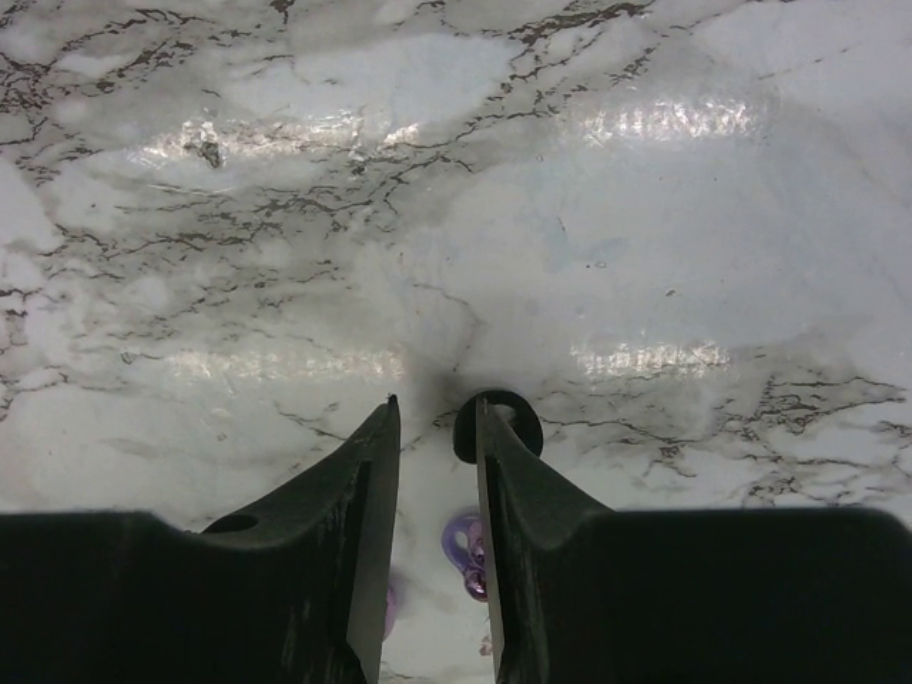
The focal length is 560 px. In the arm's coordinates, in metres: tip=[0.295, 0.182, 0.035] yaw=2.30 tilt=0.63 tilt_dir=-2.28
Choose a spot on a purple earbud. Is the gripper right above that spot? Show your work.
Purple earbud: at (466, 556)
Spot straight below the gripper: (446, 393)
Offset right in the picture ~ 0.005 m
Offset up in the picture ~ -0.057 m
Picture right, in the arm's axes = (cos(yaw), sin(yaw)) = (cos(2.30), sin(2.30)) = (-0.666, 0.746)
Picture up, in the arm's axes = (-sin(yaw), cos(yaw)) = (-0.746, -0.666)
Move = offset right * picture right + offset up * picture up = 0.005 * (-0.666, 0.746) + (-0.057) * (-0.746, -0.666) = (0.039, 0.042) m
Goal = tip + move = (0.295, 0.182) + (0.039, 0.042) = (0.334, 0.224) m
Distance to move = sqrt(0.039**2 + 0.042**2) = 0.057 m
Lined up (within 0.02 m)? 0.057 >= 0.02, so no
